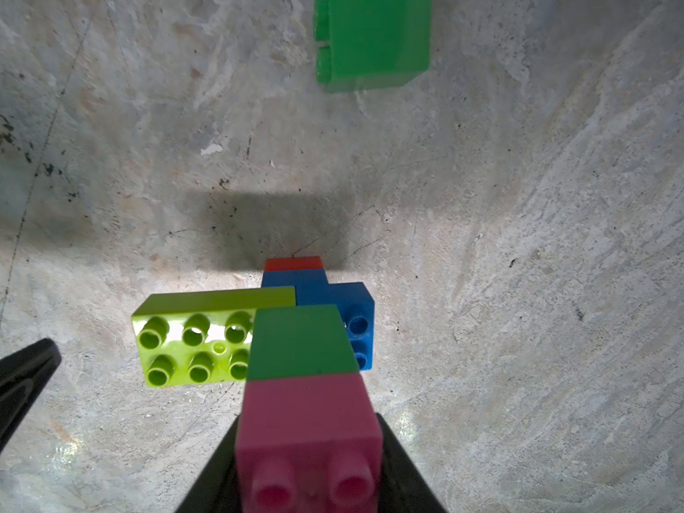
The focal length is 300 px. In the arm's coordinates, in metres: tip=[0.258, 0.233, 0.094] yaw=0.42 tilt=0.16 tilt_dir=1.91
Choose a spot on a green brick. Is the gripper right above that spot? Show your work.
Green brick: at (194, 329)
Going straight down, the gripper lands at: (303, 302)
Offset right in the picture ~ -0.046 m
Offset up in the picture ~ 0.015 m (measured in the arm's xy plane; from this camera angle, the point appears below the landing spot)
Picture right, in the arm's axes = (cos(yaw), sin(yaw)) = (cos(0.42), sin(0.42)) = (0.913, 0.408)
Picture up, in the arm's axes = (-sin(yaw), cos(yaw)) = (-0.408, 0.913)
Move = offset right * picture right + offset up * picture up = -0.046 * (0.913, 0.408) + 0.015 * (-0.408, 0.913) = (-0.048, -0.005) m
Goal = tip + move = (0.258, 0.233) + (-0.048, -0.005) = (0.210, 0.228) m
Distance to move = sqrt((-0.048)**2 + (-0.005)**2) = 0.048 m
Lined up (within 0.02 m)? 0.048 >= 0.02, so no
